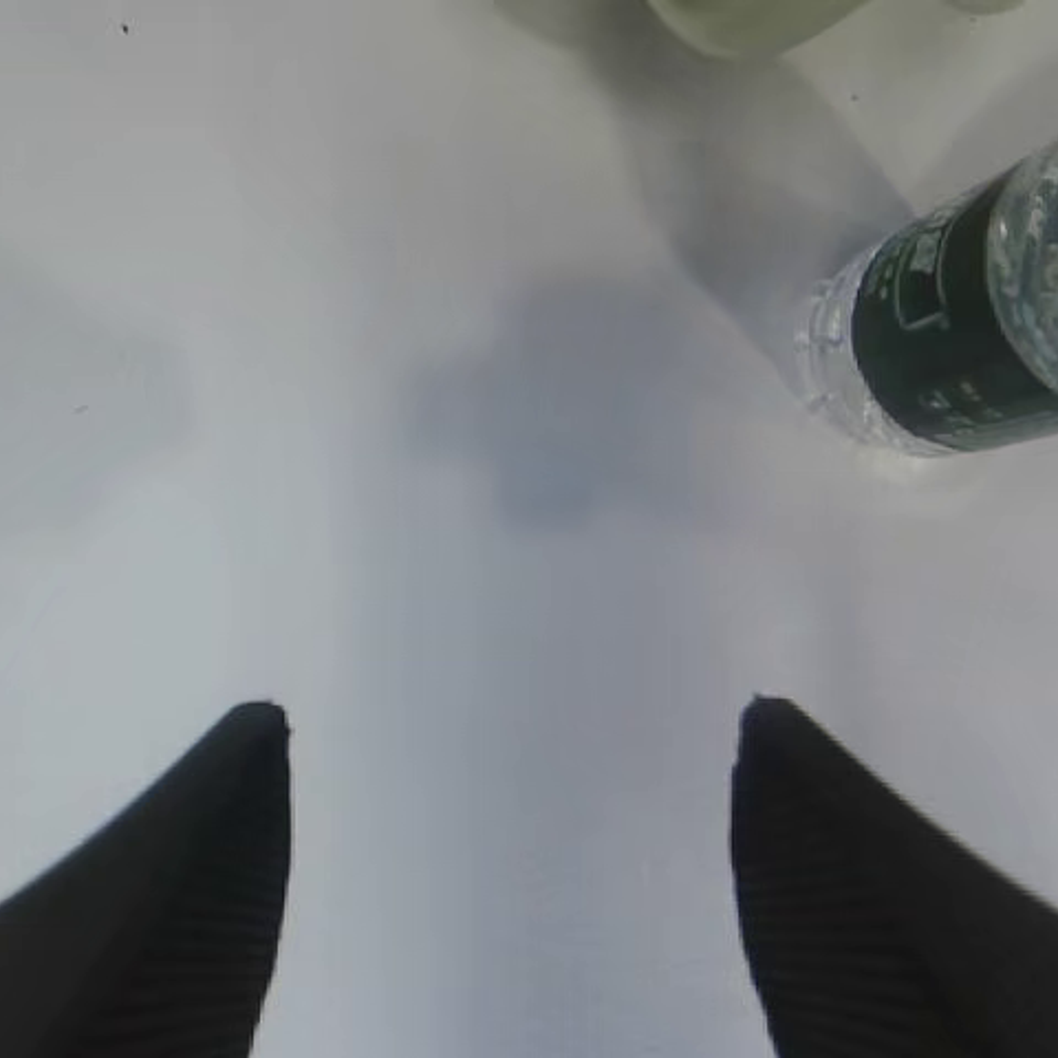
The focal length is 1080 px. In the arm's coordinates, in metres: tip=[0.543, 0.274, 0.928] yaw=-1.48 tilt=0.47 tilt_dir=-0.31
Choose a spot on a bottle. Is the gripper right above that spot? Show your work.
Bottle: pixel (1023, 289)
Spot straight below the gripper: (390, 663)
Offset right in the picture ~ 0.104 m
Offset up in the picture ~ 0.074 m
Picture right, in the arm's axes = (cos(yaw), sin(yaw)) = (cos(-1.48), sin(-1.48)) = (0.091, -0.996)
Picture up, in the arm's axes = (-sin(yaw), cos(yaw)) = (0.996, 0.091)
Move = offset right * picture right + offset up * picture up = 0.104 * (0.091, -0.996) + 0.074 * (0.996, 0.091) = (0.083, -0.097) m
Goal = tip + move = (0.543, 0.274) + (0.083, -0.097) = (0.626, 0.177) m
Length of the move = sqrt(0.083**2 + (-0.097)**2) = 0.128 m
Lined up (within 0.02 m)? 0.128 >= 0.02, so no
